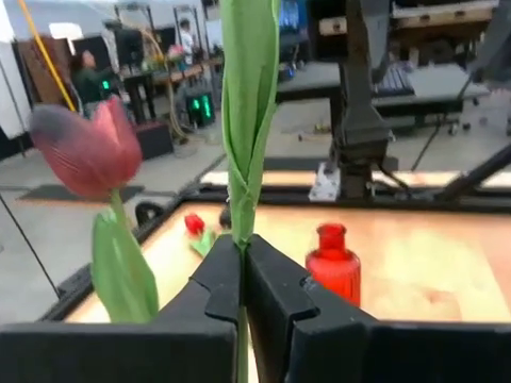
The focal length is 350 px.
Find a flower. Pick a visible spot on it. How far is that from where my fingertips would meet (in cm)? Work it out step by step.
Where the fingertips would meet: pixel (239, 255), depth ~ 11.0 cm
Flower: pixel (89, 148), depth ~ 14.5 cm
Ahead = object depth - fingertip depth = 14.5 - 11.0 = 3.5 cm
Right of the fingertips ~ -5.9 cm
Down from the fingertips ~ -3.9 cm
Total distance = sqrt(ahead**2 + right**2 + down**2) = sqrt(3.5**2 + (-5.9)**2 + (-3.9)**2) = 7.9 cm
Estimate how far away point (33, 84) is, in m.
5.351
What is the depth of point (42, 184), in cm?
405.7
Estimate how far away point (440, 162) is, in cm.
274.0
